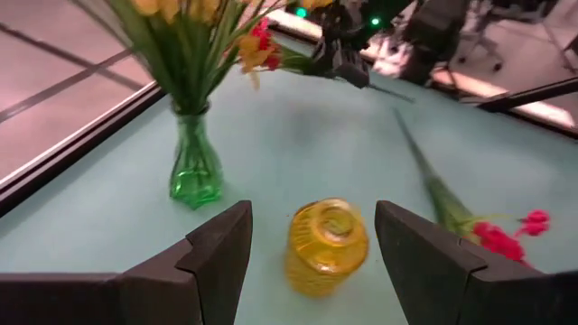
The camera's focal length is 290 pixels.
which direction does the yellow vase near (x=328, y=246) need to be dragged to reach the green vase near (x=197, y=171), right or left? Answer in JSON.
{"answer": "left"}
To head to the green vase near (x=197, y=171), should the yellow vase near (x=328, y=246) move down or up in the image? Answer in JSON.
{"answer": "up"}
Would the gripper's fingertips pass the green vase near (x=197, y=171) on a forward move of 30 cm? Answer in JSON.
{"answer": true}
